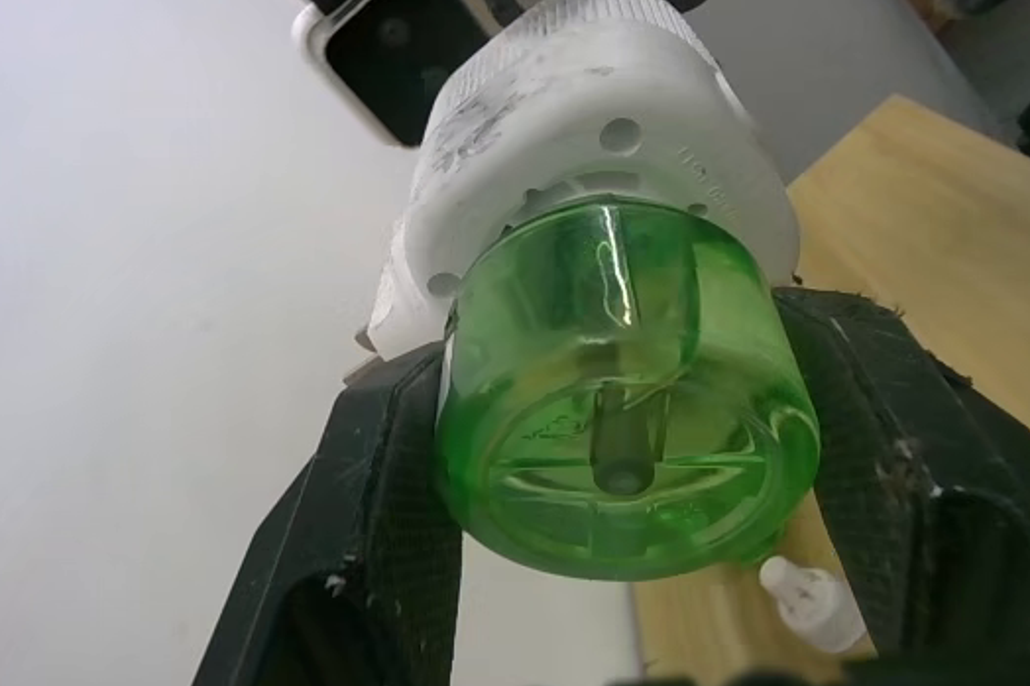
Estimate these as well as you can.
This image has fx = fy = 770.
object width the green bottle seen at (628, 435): 37mm
